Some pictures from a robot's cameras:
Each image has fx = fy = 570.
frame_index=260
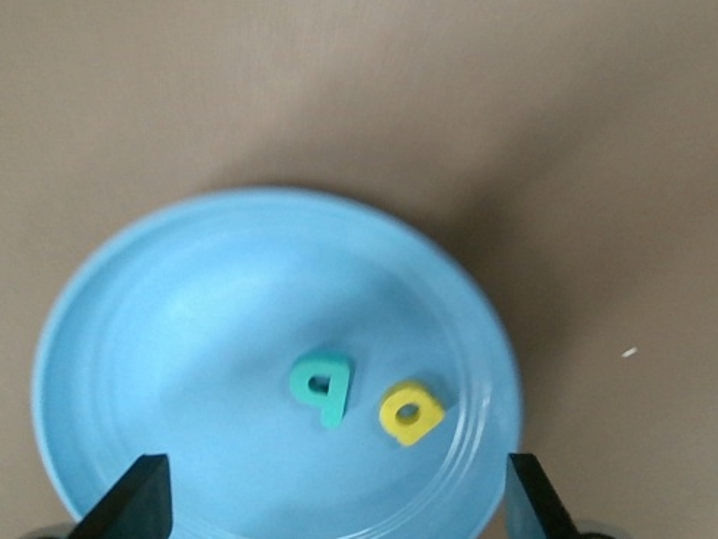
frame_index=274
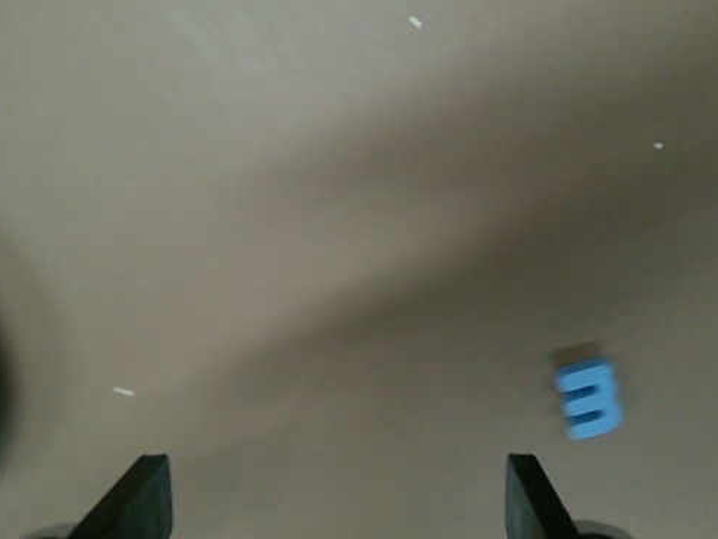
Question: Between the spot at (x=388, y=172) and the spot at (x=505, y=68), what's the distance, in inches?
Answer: about 2.4 inches

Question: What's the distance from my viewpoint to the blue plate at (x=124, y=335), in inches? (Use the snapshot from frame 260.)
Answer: about 9.5 inches

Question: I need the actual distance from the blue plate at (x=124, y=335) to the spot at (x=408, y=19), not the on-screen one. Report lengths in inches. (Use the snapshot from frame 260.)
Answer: about 6.8 inches

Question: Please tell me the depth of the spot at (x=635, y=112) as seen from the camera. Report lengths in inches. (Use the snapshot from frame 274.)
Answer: about 8.7 inches

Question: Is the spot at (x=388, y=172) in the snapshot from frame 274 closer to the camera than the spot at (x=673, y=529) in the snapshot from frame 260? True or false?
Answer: true

